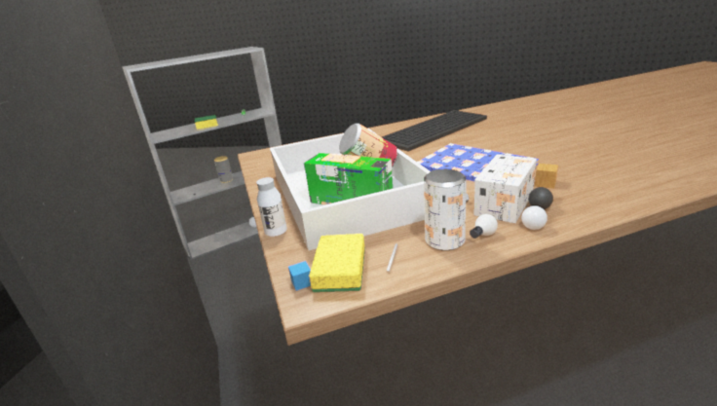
Measured from the camera, the closer of the box at (505, 187) and the cube at (300, 276) is the cube.
The depth of the bulb at (484, 226) is 68 centimeters.
Taking depth into account, the ball at (534, 217) and the bulb at (484, 226) are 8 centimeters apart.
Between the ball at (534, 217) and point (397, 171), the one that lies farther from the camera is point (397, 171).
A string stretched from point (227, 203) to the box at (505, 187) would measure 217 centimeters.
